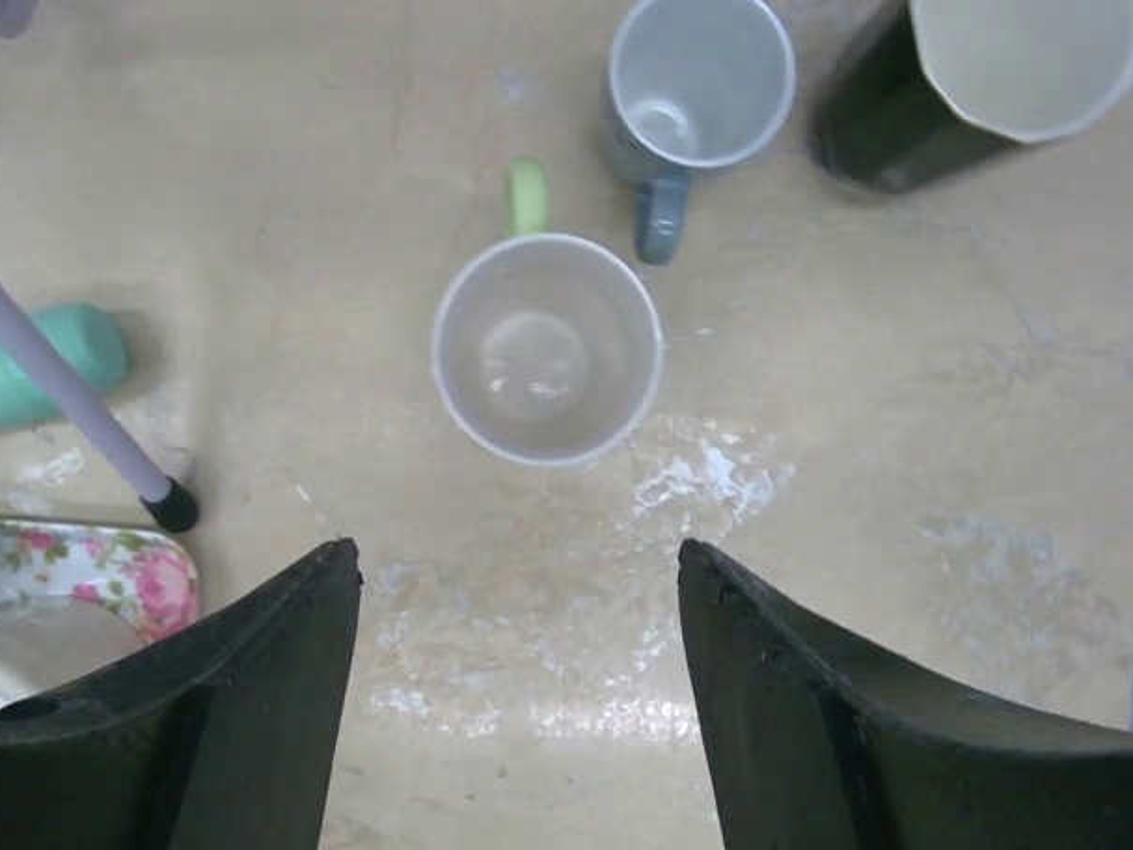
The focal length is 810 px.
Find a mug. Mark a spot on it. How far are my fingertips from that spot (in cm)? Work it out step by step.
Where the fingertips would meet: at (513, 602), depth ≈ 14.8 cm
Mug: at (971, 79), depth ≈ 27.9 cm
Forward = object depth - fingertip depth = 27.9 - 14.8 = 13.1 cm
Right of the fingertips ≈ 15.8 cm
Down from the fingertips ≈ -15.8 cm
Total distance = √(forward² + right² + down²) = √(13.1² + 15.8² + (-15.8)²) = 25.9 cm
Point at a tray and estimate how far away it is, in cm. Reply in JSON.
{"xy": [122, 569], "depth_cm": 37.6}
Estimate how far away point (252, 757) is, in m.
0.09
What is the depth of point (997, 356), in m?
0.39
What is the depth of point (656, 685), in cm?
39.5
